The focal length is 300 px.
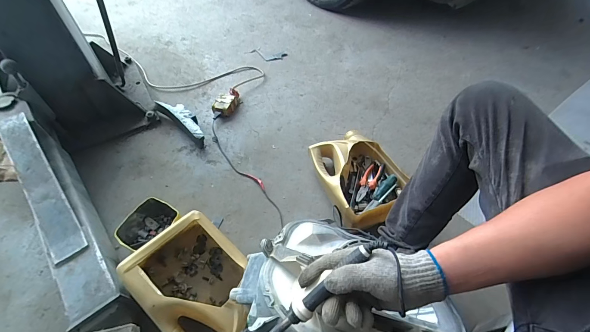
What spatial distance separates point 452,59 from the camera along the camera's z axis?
1.291m

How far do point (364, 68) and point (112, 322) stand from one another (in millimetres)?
1190

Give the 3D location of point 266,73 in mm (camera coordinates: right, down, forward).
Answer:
(-121, -393, 1271)

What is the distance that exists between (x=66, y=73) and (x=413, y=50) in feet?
4.347

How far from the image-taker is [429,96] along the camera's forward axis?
1.136m

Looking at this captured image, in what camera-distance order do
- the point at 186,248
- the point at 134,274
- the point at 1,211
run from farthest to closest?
the point at 1,211
the point at 186,248
the point at 134,274

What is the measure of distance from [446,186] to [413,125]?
1.806 feet

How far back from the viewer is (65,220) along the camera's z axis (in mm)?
690

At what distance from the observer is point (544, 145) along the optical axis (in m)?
0.432

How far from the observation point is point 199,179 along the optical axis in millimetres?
924

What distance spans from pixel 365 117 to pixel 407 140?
0.569 ft

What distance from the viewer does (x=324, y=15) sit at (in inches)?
62.14

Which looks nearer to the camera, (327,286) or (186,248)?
(327,286)

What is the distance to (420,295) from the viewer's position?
0.349 m

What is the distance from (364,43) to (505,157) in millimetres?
1119

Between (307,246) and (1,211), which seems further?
(1,211)

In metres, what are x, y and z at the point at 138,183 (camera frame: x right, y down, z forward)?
(-0.477, 0.052, 0.917)

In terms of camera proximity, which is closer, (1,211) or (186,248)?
(186,248)

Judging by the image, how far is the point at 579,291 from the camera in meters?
0.339

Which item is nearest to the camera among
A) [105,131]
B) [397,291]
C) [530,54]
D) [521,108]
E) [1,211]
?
[397,291]

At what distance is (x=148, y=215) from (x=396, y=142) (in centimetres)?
77.9

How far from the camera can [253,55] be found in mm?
1361

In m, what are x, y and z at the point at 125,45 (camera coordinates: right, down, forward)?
(-0.819, -0.586, 1.454)
